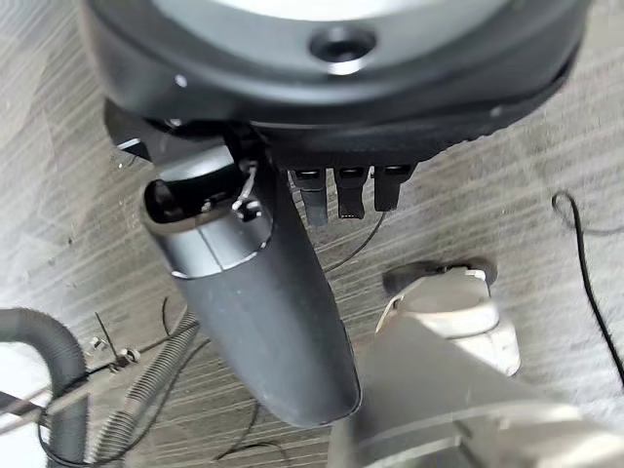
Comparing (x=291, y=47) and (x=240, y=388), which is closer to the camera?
(x=291, y=47)

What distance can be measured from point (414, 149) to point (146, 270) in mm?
917

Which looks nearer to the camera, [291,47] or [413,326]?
[291,47]

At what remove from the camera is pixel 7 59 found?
1.100 metres

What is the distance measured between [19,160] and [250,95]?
149.9 cm

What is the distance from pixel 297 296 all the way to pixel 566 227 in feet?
1.959

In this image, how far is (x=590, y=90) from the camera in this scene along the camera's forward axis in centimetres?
46.7

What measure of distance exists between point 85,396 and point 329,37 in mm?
465

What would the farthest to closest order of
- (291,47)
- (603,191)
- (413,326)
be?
(603,191)
(413,326)
(291,47)

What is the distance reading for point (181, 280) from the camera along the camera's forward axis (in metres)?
0.072

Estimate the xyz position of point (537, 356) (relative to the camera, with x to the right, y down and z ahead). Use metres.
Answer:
(0.394, 0.196, 0.510)

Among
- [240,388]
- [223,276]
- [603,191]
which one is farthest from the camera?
[240,388]

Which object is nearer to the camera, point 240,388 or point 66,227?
point 240,388

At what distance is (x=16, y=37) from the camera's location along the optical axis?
42.32 inches

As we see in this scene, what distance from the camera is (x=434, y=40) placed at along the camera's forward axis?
4.1cm

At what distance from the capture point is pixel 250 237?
2.63 inches

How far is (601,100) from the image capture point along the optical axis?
0.462 m

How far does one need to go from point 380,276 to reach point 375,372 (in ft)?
1.394

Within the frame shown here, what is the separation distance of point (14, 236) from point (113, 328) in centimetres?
61.5

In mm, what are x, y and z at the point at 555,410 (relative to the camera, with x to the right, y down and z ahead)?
(99, 68, 118)

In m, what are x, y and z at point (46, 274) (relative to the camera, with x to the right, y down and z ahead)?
(-0.917, 0.106, 1.017)

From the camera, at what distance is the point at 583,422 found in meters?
0.113

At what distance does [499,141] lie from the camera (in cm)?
51.8
